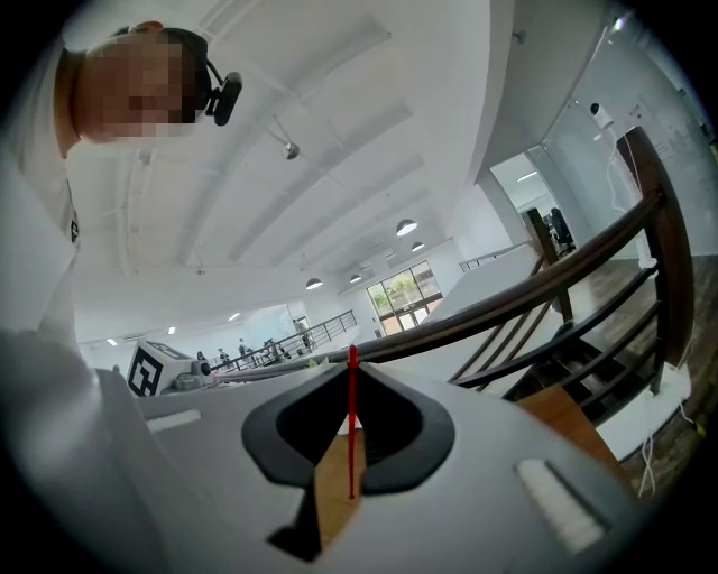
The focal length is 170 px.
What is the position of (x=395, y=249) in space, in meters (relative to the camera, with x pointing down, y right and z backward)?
(-1.285, 1.762, -6.994)

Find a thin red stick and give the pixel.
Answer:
(351, 444)

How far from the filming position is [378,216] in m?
5.309

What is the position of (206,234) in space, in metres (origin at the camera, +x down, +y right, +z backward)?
(-1.024, -3.359, -3.081)

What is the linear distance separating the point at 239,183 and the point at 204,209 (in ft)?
2.728

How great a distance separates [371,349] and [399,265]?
21.923 feet

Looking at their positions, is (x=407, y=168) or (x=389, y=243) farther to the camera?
(x=389, y=243)

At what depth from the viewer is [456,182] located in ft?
8.432

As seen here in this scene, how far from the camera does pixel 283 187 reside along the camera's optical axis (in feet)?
10.139

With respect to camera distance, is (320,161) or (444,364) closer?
(444,364)

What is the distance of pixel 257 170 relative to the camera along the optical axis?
7.973 ft

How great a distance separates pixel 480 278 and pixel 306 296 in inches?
220.72

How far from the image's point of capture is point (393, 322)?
6.922 metres

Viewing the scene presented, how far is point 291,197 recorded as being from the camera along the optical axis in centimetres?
339.4

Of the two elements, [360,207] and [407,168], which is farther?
[360,207]

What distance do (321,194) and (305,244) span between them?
1.981m

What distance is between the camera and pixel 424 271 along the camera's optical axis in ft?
21.573

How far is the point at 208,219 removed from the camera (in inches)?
98.95
